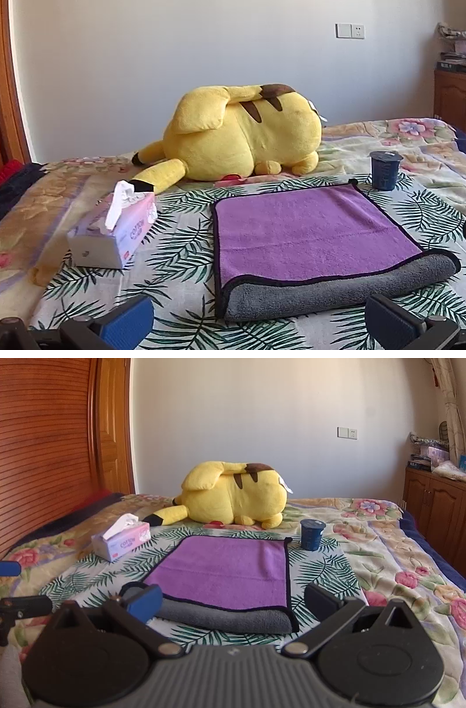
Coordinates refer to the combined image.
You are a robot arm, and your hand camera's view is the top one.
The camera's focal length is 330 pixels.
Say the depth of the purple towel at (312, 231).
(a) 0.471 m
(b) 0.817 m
(a) 0.471 m
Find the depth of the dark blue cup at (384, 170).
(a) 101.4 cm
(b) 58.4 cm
(b) 58.4 cm
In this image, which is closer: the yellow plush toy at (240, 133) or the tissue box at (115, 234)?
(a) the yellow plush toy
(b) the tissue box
(b) the tissue box
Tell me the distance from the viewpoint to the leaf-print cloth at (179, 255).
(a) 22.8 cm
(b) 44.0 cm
(b) 44.0 cm
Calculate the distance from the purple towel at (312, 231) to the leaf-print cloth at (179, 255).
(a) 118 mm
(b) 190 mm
(b) 190 mm
